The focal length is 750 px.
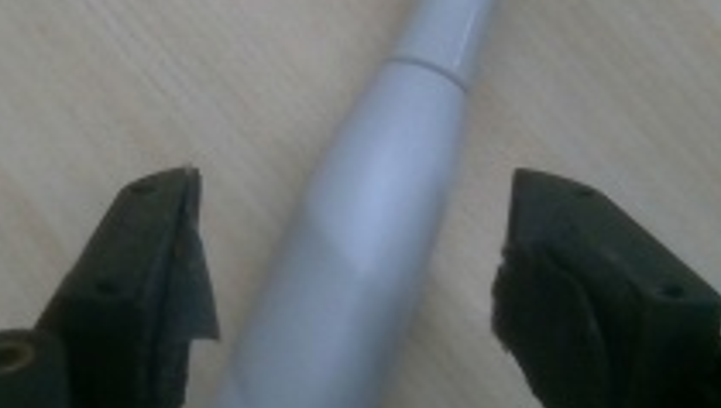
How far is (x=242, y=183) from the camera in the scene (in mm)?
138

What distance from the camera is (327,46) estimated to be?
5.68 inches

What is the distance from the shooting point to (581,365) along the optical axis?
81mm

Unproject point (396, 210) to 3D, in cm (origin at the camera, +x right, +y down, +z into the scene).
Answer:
(0.6, 0.1, 12.6)

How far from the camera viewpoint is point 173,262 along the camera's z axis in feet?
0.267

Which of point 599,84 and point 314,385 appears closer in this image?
point 314,385

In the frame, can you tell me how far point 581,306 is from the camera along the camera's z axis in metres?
0.081

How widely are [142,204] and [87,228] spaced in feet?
0.167

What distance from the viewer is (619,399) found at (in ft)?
0.249

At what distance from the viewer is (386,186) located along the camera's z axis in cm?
12.8

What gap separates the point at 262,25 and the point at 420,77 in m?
0.032

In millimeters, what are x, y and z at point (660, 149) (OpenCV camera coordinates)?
(57, -11, 149)

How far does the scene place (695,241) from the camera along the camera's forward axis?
0.482ft

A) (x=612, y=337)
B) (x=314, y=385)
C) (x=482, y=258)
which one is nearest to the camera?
(x=612, y=337)

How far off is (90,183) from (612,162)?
0.324 ft

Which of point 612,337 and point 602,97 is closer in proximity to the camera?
point 612,337

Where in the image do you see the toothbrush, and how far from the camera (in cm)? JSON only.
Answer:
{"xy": [365, 262], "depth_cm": 12.3}
